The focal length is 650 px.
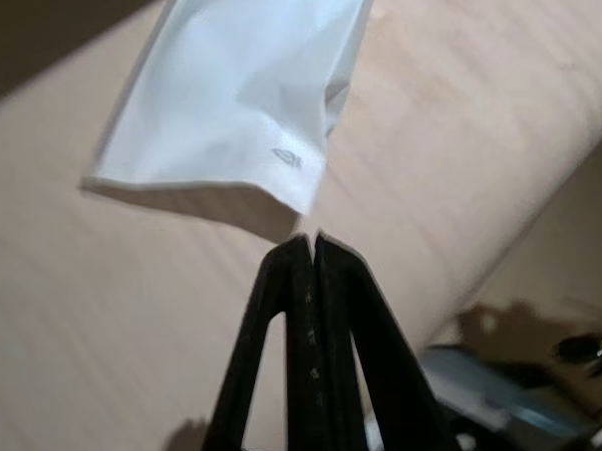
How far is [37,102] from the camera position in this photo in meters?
0.274

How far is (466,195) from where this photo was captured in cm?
31.6

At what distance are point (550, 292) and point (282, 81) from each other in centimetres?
112.3

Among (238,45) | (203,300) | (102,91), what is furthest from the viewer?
(238,45)

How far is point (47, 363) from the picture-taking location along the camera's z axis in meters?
0.229

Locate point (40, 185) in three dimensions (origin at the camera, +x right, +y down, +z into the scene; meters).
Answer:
(-0.107, -0.016, 0.259)

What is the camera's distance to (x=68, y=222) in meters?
0.255

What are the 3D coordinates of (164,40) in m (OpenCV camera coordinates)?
(-0.065, -0.086, 0.306)

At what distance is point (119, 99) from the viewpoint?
0.286 metres

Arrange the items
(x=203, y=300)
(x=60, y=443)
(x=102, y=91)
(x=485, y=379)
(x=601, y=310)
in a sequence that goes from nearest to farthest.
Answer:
(x=60, y=443) → (x=203, y=300) → (x=102, y=91) → (x=485, y=379) → (x=601, y=310)

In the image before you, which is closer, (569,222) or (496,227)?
(496,227)

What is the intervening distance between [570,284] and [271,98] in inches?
45.84

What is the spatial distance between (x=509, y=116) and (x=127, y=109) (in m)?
0.192

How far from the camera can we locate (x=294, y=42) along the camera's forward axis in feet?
1.066

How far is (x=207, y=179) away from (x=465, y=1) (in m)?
0.188

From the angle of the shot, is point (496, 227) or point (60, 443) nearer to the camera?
point (60, 443)

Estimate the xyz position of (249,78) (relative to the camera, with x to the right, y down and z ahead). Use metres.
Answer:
(-0.025, -0.069, 0.309)

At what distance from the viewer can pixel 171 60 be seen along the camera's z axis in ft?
0.991

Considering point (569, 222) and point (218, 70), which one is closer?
point (218, 70)

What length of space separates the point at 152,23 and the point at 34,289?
141 millimetres

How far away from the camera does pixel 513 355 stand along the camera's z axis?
122.2 centimetres

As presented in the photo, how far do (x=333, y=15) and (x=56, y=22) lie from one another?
0.135 m

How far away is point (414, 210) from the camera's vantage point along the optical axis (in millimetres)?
303
